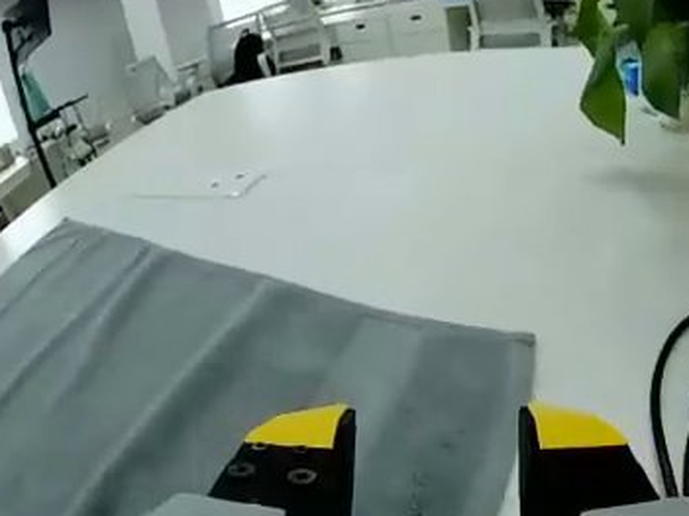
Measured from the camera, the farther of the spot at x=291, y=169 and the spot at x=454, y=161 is the spot at x=291, y=169.
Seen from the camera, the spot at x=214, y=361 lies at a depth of 25 cm.
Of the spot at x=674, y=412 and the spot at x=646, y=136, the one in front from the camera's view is the spot at x=674, y=412.
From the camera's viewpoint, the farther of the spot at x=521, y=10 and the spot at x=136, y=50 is the spot at x=136, y=50.
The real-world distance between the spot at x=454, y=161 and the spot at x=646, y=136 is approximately 20 cm.
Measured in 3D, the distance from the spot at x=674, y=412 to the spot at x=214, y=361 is 25 cm.
